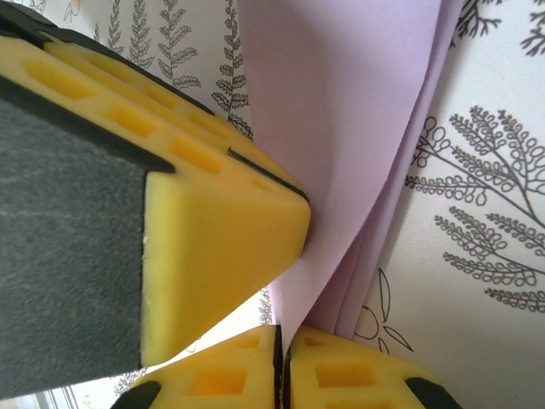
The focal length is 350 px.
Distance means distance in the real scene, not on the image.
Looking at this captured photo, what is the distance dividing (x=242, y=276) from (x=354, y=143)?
36 millimetres

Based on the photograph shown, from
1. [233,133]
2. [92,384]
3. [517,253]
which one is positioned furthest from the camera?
[92,384]

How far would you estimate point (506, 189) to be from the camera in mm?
60

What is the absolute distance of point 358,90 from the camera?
72 millimetres

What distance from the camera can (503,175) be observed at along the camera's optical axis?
0.060m

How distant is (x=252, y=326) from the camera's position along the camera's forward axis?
0.104 meters

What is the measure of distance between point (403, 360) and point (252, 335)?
0.033 m

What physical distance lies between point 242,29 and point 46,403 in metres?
0.292

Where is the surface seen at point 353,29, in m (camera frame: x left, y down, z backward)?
(-0.017, -0.035, -0.071)

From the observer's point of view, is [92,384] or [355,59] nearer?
[355,59]

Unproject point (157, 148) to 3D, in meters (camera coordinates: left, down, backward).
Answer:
(0.017, -0.008, -0.052)

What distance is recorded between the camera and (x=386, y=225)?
7.3 cm

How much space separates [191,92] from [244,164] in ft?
0.174

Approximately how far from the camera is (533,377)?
59mm

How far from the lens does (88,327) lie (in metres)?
0.053

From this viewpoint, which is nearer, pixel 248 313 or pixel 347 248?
pixel 347 248

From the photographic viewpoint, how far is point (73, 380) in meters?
0.057

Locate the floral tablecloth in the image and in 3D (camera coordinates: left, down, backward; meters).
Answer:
(490, 172), at (-0.039, -0.006, -0.061)
